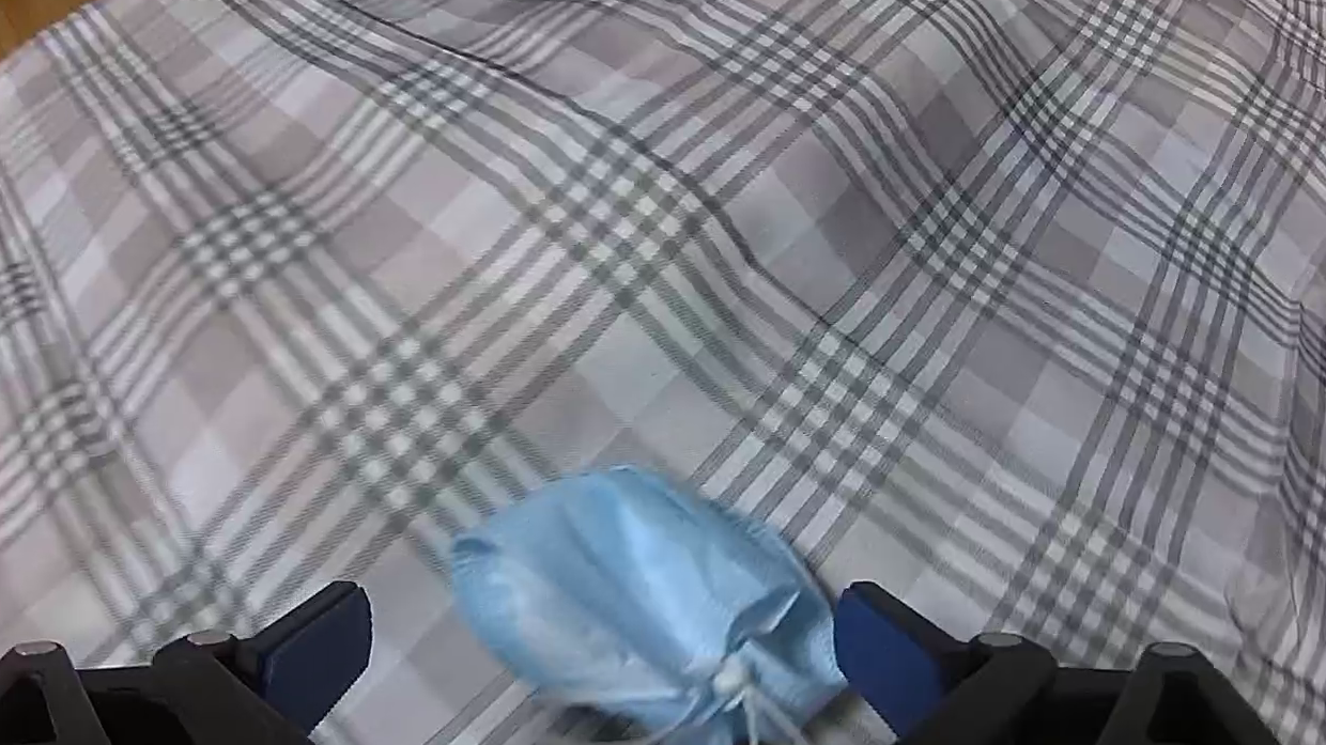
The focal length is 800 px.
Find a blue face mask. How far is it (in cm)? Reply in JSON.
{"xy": [618, 590], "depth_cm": 15.6}
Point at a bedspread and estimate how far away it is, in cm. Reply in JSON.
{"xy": [999, 229], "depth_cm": 27.2}
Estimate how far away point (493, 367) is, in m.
0.23
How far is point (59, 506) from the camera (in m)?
0.21
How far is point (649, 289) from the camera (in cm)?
23.7
